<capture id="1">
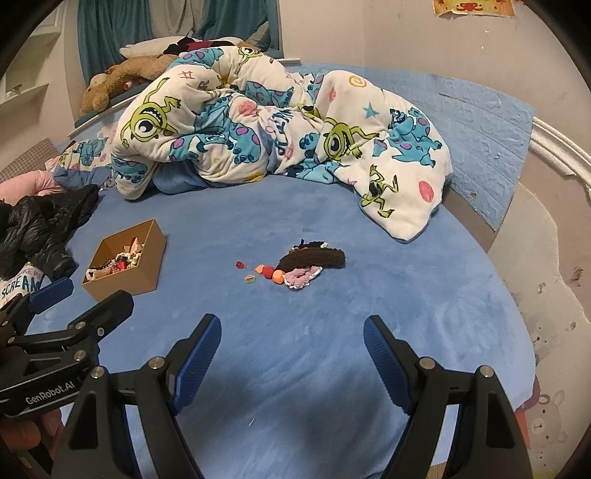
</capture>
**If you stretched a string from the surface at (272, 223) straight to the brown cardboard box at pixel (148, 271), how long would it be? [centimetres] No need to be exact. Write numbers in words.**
thirty-two centimetres

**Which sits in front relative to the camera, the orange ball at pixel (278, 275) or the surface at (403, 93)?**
the orange ball at pixel (278, 275)

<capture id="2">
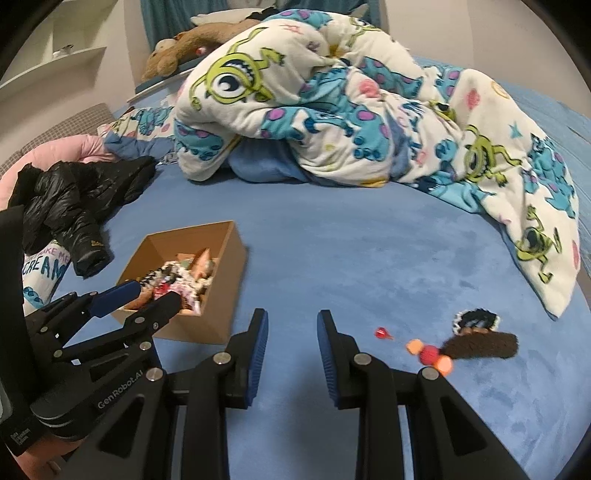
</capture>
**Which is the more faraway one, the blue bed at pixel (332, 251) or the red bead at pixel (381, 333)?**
the blue bed

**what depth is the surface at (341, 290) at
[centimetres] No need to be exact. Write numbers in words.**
thirty-two centimetres

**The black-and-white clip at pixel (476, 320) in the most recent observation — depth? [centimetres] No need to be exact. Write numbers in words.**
twenty-three centimetres

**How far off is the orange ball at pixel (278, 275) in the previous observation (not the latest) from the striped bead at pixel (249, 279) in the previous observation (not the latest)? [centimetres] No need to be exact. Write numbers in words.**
six centimetres

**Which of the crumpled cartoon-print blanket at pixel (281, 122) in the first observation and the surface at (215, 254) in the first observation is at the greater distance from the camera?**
the crumpled cartoon-print blanket at pixel (281, 122) in the first observation

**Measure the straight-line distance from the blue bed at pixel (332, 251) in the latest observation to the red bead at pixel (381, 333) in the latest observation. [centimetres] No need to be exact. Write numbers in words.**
seventeen centimetres

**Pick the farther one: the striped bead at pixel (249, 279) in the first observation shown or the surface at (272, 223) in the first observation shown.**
the surface at (272, 223) in the first observation shown

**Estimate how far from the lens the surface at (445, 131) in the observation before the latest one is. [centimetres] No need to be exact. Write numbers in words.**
fifty-seven centimetres

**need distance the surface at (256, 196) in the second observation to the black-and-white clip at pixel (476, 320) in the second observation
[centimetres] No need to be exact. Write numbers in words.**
fifty-five centimetres

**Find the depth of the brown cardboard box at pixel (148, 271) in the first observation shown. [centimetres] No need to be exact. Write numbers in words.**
forty-two centimetres

